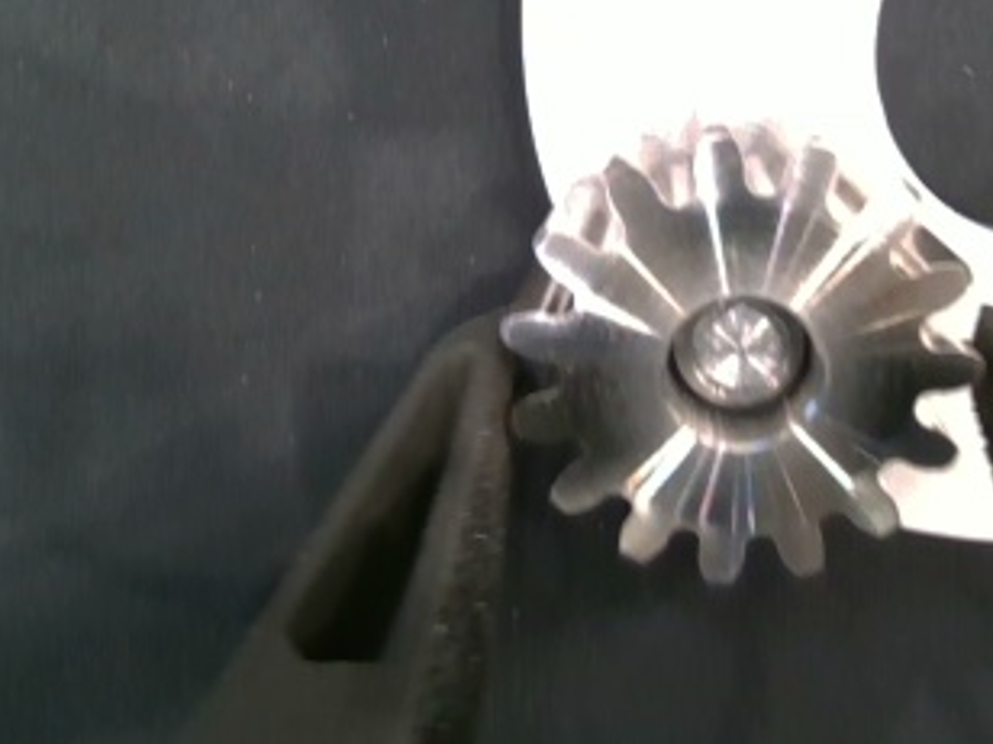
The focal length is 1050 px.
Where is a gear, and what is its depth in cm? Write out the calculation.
Location: (743, 349)
Opposite edges: (623, 553), (834, 158)
Size in pixels = √((834 − 623)² + (553 − 158)²) = 448 px
Actual size ≈ 4.6 cm
Depth = focal length × actual size ÷ size in pixels = 1050 × 4.6 ÷ 448 = 10.8 cm
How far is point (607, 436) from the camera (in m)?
0.108
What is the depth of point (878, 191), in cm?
10.2
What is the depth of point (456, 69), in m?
0.135
